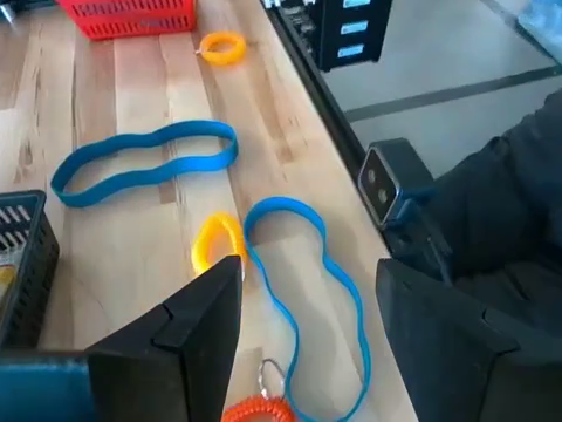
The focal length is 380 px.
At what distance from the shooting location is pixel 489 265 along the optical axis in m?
0.536

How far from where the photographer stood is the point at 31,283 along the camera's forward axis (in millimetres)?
218

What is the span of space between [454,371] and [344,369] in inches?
6.58

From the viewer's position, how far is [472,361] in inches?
2.49

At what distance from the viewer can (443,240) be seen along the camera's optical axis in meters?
0.227

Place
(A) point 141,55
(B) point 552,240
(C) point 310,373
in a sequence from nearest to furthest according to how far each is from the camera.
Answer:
(C) point 310,373 < (A) point 141,55 < (B) point 552,240

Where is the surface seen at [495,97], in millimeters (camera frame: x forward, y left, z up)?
(1591, -896, 471)

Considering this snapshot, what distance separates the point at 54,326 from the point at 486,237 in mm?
526

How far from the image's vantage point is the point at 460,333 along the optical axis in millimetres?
66

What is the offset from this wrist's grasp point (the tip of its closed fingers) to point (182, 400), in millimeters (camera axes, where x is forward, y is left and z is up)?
(-50, 24, -10)

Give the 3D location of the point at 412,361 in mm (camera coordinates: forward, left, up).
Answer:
(84, -29, -34)

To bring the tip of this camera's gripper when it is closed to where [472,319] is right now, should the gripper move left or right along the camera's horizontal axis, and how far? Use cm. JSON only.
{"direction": "right", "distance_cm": 2.7}

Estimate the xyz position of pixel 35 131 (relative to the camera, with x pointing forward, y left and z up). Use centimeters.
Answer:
(34.9, 23.0, 7.4)

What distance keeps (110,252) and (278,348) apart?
14.0 centimetres

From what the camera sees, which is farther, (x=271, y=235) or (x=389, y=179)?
(x=271, y=235)

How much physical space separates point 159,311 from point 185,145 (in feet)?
0.909

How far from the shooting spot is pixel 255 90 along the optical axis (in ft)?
1.226

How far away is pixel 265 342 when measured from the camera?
0.764 feet

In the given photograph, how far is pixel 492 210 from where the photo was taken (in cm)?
53.4

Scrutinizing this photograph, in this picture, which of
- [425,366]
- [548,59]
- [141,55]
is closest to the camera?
[425,366]

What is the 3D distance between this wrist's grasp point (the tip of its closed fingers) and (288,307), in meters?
0.143

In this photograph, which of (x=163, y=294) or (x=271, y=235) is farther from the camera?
(x=271, y=235)

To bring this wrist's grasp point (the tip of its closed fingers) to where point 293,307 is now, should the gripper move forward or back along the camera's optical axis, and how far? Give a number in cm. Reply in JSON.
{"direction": "forward", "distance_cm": 13.6}

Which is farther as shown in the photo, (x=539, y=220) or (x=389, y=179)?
(x=539, y=220)

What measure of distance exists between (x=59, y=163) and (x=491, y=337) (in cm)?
35.3

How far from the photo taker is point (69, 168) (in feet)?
1.025

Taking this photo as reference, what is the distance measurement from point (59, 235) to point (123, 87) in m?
0.177
